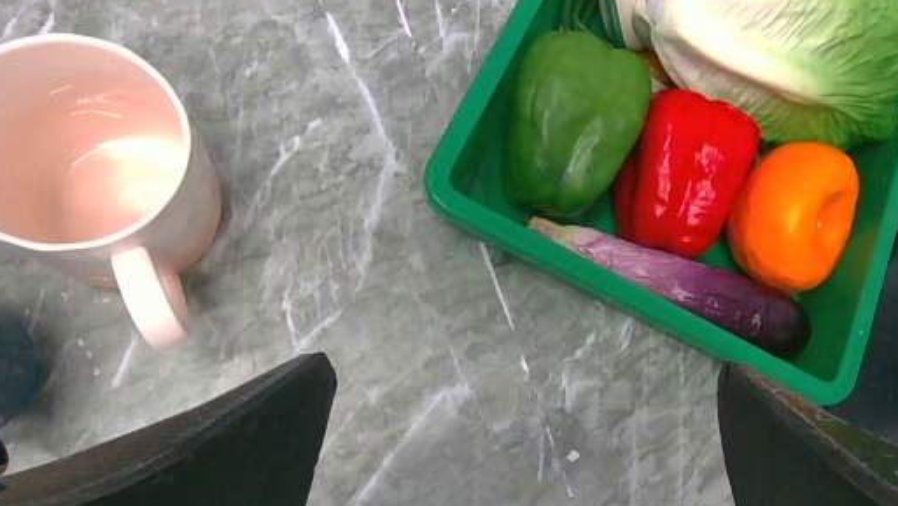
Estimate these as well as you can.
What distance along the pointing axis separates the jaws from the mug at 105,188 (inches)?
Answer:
6.7 inches
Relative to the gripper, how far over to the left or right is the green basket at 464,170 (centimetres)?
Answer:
Left by 4.0 centimetres
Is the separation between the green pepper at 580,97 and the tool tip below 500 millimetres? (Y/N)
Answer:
Y
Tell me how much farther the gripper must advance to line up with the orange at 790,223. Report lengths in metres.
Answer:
0.180 metres
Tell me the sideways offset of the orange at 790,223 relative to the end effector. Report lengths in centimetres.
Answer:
Right by 13.2 centimetres
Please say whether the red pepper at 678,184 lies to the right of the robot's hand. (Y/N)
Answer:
Y
